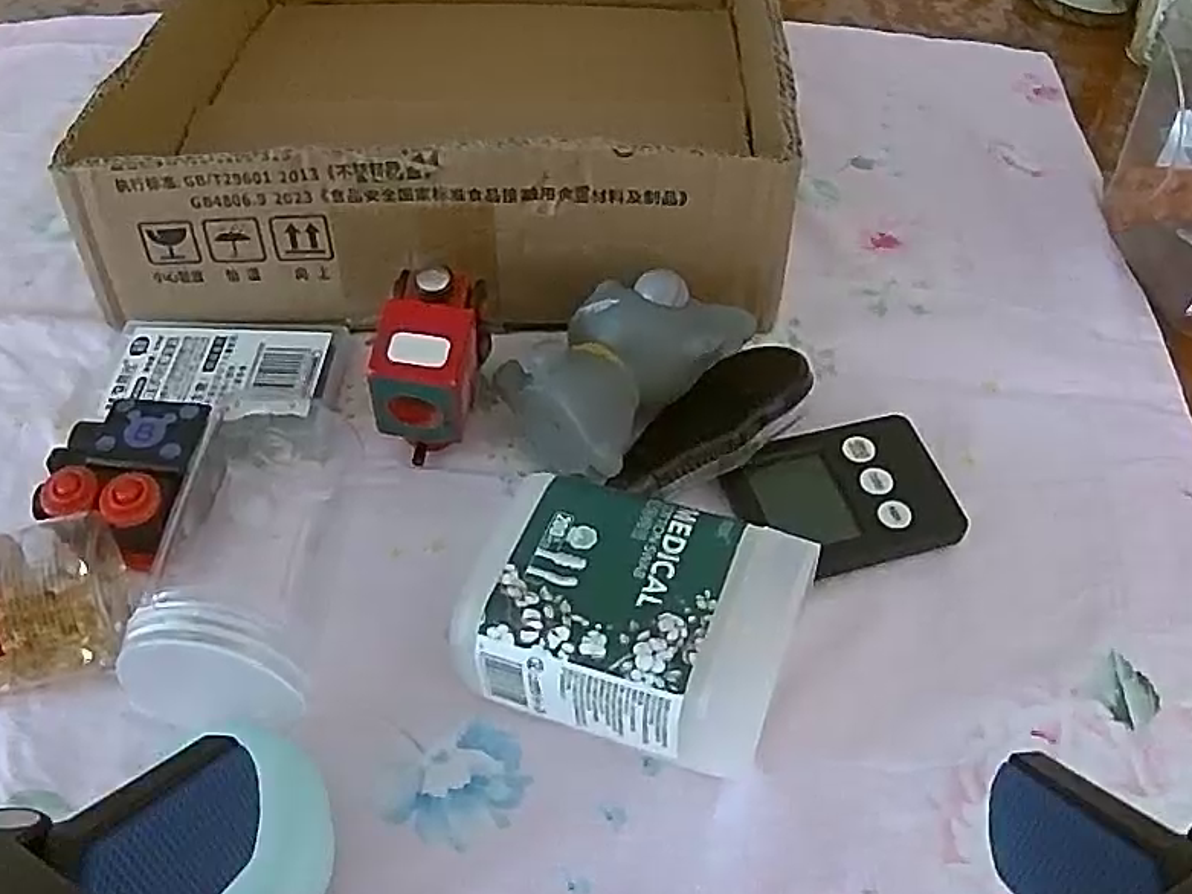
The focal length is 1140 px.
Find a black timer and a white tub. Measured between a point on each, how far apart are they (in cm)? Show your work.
Black timer: at (843, 492), depth ≈ 35.0 cm
White tub: at (628, 612), depth ≈ 28.0 cm
Offset in the image plane ≈ 7.3 cm
Depth offset = 35.0 − 28.0 = 7.0 cm
Straight-line distance = √(offset in the image plane² + depth offset²) = √(7.3² + 7.0²) = 10.1 cm
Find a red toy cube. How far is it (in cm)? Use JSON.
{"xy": [422, 368], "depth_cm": 32.5}
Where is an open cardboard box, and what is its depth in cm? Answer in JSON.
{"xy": [438, 160], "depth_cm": 34.0}
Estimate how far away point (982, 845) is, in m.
0.28
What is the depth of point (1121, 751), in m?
0.30
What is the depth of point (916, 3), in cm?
58.9
